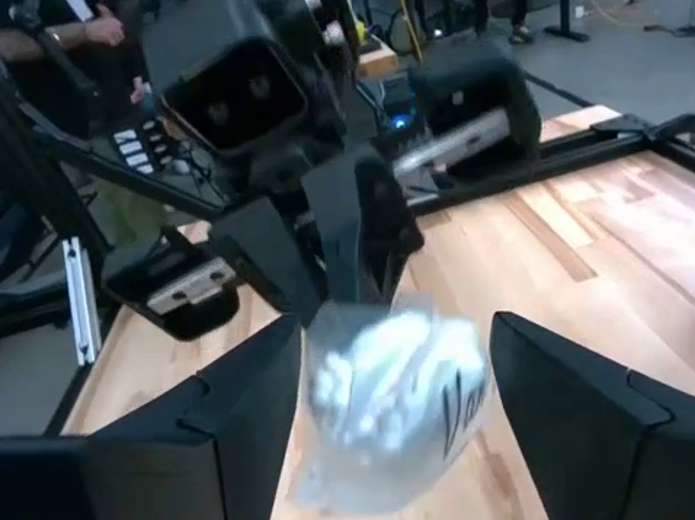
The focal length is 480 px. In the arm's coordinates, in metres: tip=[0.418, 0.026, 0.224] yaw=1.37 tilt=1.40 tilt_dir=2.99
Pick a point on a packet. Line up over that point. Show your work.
Packet: pixel (393, 385)
Spot straight below the gripper: (407, 340)
Offset right in the picture ~ -0.004 m
Offset up in the picture ~ -0.009 m
Picture right, in the arm's axes = (cos(yaw), sin(yaw)) = (cos(1.37), sin(1.37)) = (0.199, 0.980)
Picture up, in the arm's axes = (-sin(yaw), cos(yaw)) = (-0.980, 0.199)
Move = offset right * picture right + offset up * picture up = -0.004 * (0.199, 0.980) + (-0.009) * (-0.980, 0.199) = (0.008, -0.006) m
New position = tip + move = (0.418, 0.026) + (0.008, -0.006) = (0.426, 0.020) m
Length of the move = sqrt(0.008**2 + (-0.006)**2) = 0.010 m
Lined up before the move (within 0.02 m)? 0.010 < 0.02, so yes
